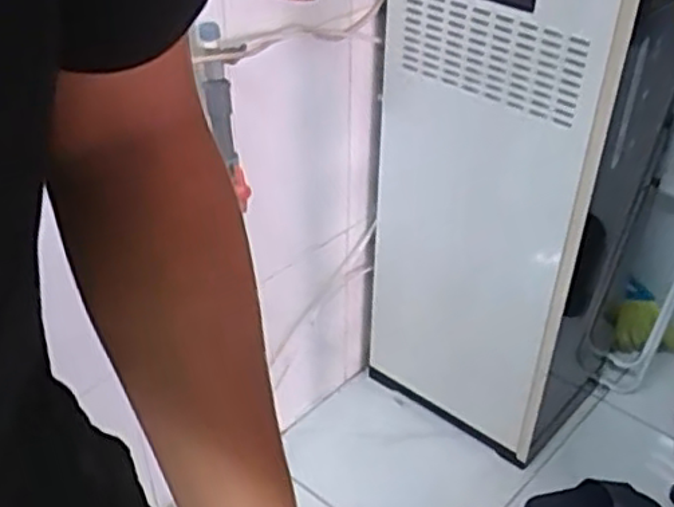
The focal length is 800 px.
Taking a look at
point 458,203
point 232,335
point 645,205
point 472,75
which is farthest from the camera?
point 645,205

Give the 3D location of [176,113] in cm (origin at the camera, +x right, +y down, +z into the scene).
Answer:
(-7.4, -6.4, 38.0)

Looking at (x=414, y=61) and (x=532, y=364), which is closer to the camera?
(x=414, y=61)

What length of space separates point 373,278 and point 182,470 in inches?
47.67

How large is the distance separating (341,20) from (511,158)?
32.7cm

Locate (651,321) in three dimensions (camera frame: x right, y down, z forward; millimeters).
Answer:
(689, 148, 1729)

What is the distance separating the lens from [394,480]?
1645mm

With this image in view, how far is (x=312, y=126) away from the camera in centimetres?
131.7

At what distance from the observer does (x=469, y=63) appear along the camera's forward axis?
47.25 inches

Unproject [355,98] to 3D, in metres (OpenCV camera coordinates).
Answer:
(0.031, -0.249, 1.327)

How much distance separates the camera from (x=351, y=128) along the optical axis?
4.440 ft

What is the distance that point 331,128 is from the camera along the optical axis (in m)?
1.336

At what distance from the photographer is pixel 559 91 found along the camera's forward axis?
1117 millimetres

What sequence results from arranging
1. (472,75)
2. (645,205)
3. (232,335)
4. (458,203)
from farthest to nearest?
(645,205)
(458,203)
(472,75)
(232,335)

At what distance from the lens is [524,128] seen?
1.191m

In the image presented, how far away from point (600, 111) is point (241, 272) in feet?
2.739

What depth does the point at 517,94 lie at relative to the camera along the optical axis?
117.4cm

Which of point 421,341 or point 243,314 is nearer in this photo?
point 243,314

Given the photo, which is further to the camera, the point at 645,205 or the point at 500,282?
the point at 645,205

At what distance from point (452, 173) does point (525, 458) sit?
1.934 ft

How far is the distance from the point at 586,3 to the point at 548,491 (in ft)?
2.982

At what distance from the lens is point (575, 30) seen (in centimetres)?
105.5

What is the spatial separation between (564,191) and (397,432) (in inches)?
27.74
